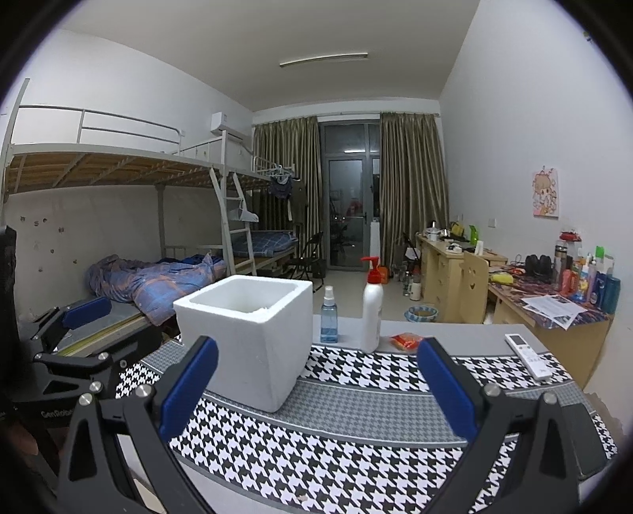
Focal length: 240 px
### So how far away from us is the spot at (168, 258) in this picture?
7.4 ft

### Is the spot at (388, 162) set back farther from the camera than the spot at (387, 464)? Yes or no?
yes

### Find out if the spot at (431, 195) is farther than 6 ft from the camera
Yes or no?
yes

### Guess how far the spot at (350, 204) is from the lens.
13.0 ft

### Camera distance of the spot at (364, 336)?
1.5 ft

